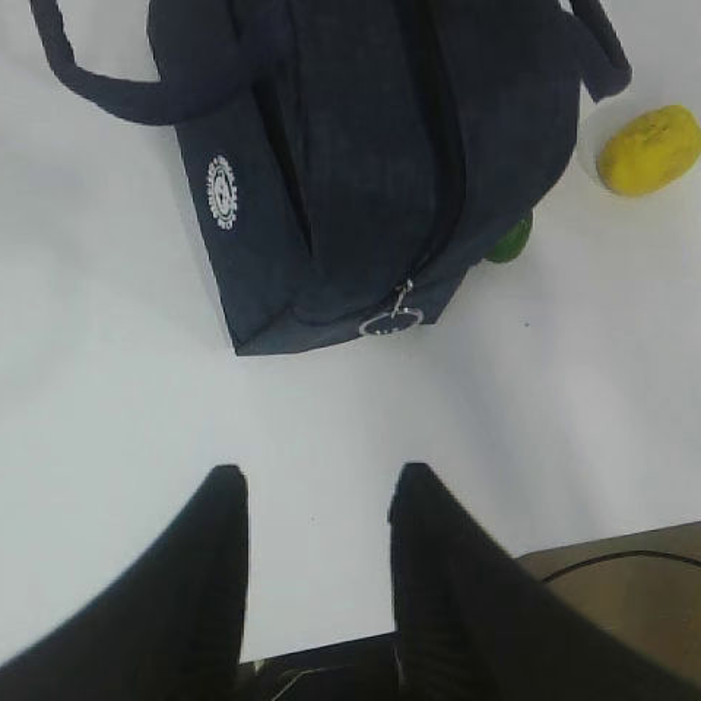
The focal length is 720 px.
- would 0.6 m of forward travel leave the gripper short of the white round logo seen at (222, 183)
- No
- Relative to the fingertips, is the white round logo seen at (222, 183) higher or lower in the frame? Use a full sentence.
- The white round logo seen at (222, 183) is higher in the frame.
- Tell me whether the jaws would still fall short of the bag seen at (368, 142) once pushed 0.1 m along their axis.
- Yes
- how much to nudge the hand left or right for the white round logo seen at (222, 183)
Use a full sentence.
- The lateral move that lines the hand up with the white round logo seen at (222, 183) is 0.047 m to the left.
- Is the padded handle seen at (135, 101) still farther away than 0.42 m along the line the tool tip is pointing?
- No
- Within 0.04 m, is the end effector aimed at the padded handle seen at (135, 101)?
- No
